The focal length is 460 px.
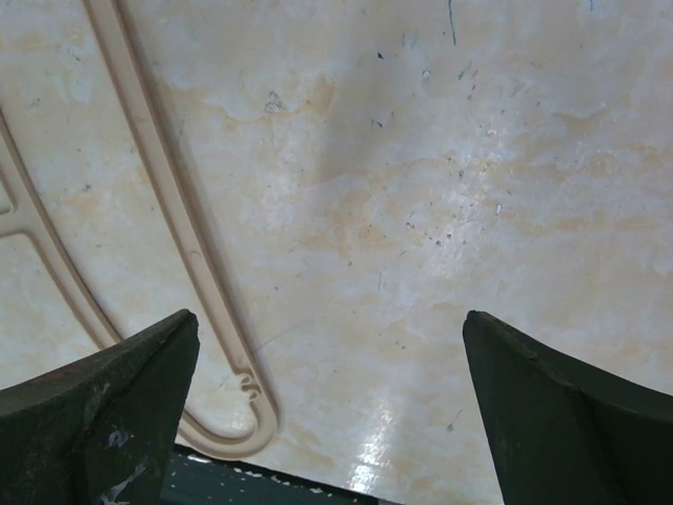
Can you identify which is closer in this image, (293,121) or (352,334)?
(293,121)

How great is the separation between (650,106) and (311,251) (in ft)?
0.65

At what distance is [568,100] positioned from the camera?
0.766ft

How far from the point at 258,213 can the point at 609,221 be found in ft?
0.67

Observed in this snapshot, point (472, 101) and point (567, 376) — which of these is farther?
point (472, 101)

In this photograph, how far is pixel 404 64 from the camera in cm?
23.5

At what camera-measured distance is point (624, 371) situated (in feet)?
0.95

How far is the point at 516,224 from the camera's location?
0.26 meters

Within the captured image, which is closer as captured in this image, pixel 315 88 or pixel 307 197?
pixel 315 88

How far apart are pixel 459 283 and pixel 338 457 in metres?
0.17

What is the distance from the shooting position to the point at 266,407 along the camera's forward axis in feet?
1.07

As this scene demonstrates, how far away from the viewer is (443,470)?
0.34 meters

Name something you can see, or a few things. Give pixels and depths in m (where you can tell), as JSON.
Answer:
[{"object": "flat beige hanger", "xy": [163, 189]}, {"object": "bare table", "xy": [489, 189], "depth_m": 0.255}]

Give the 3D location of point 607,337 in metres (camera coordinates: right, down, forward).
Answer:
(0.172, 0.054, 0.282)

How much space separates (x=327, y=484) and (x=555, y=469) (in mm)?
304

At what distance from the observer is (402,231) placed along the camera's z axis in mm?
270

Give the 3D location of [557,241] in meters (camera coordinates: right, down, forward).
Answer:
(0.130, -0.006, 0.262)

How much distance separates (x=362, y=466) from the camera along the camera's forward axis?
0.34 m
